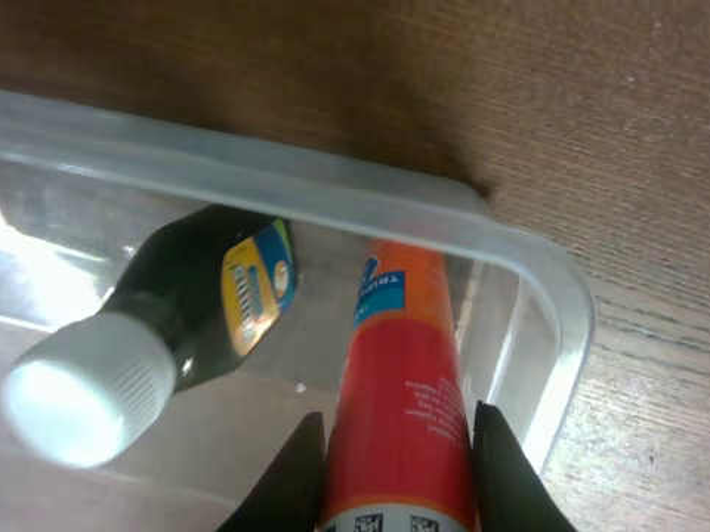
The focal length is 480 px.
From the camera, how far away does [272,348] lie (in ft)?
0.761

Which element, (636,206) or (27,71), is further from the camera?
(27,71)

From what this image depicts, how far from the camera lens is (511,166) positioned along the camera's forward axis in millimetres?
184

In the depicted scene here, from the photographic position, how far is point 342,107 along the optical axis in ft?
0.613

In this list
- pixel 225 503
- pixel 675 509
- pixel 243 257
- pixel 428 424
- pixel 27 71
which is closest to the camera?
pixel 428 424

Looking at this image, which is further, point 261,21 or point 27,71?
point 27,71

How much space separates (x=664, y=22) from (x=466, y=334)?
0.451ft

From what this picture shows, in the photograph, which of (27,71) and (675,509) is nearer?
(27,71)

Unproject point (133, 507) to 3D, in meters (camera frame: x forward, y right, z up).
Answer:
(0.291, -0.132, -0.145)

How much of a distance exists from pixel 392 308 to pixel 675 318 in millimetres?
148

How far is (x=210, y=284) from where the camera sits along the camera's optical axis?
0.143m

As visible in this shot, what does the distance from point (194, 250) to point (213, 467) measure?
17.2 cm

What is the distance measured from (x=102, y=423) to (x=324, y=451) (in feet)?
0.181

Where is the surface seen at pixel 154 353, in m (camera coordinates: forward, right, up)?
(0.118, -0.048, -0.021)

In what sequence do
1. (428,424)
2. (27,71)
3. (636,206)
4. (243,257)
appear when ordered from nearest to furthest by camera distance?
1. (428,424)
2. (243,257)
3. (636,206)
4. (27,71)

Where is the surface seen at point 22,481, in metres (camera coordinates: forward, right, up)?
(0.298, -0.202, -0.131)

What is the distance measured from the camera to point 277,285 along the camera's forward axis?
0.182m

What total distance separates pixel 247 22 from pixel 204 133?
4.6 centimetres

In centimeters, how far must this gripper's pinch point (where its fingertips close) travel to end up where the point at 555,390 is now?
4.1

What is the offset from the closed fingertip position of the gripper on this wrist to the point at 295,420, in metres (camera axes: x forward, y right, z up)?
(0.151, -0.034, -0.044)

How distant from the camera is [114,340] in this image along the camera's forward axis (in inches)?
4.36

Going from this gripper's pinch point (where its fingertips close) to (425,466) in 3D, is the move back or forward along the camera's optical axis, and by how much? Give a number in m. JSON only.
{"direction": "back", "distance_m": 0.023}

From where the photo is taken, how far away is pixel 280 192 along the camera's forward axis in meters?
0.098

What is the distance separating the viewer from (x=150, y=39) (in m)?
0.190

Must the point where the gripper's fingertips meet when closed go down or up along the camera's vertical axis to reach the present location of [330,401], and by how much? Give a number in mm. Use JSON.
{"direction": "down", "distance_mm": 32}

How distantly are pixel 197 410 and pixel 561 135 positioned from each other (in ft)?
0.713

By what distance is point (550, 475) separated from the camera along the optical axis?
232mm
